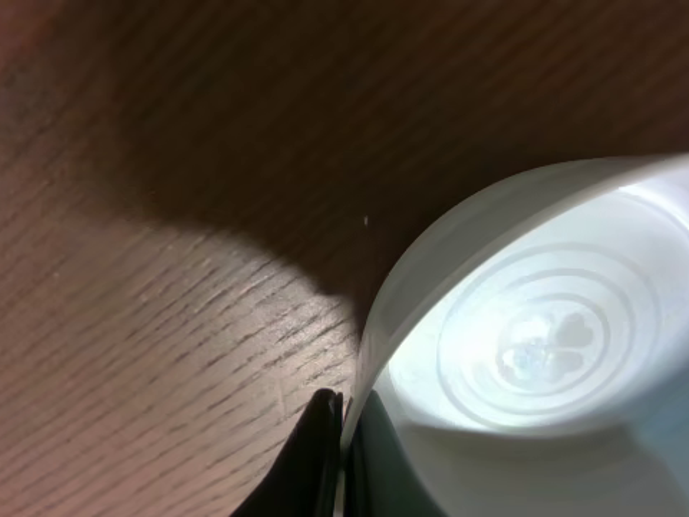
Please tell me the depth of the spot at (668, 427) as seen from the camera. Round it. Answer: 0.13m.
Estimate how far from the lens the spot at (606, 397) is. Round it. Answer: 0.13m.
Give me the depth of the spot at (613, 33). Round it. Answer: 0.09m.
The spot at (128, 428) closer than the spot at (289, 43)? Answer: Nope.
